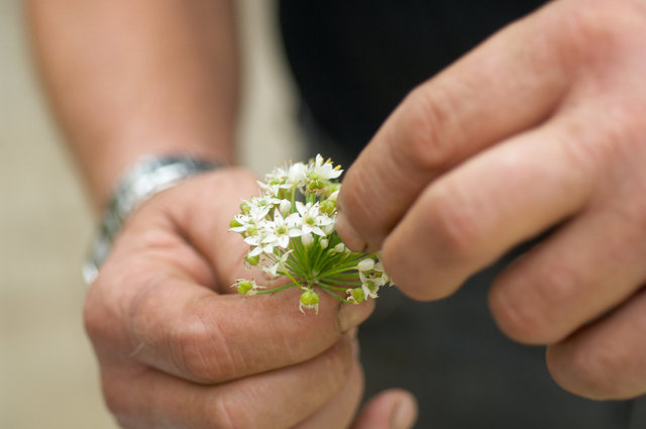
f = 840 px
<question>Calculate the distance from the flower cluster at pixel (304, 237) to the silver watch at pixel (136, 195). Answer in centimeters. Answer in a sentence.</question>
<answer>The distance from the flower cluster at pixel (304, 237) to the silver watch at pixel (136, 195) is 12.1 cm.</answer>
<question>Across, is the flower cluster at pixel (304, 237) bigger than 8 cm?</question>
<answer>Nope.</answer>
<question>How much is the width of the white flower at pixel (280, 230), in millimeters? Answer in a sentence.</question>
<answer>The true width of the white flower at pixel (280, 230) is 11 mm.</answer>
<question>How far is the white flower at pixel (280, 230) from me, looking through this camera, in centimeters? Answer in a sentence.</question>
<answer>In camera coordinates, the white flower at pixel (280, 230) has a depth of 22.6 cm.</answer>
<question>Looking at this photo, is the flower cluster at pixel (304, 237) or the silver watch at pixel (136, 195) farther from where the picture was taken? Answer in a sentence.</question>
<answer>Of the flower cluster at pixel (304, 237) and the silver watch at pixel (136, 195), the more distant from the viewpoint is the silver watch.</answer>
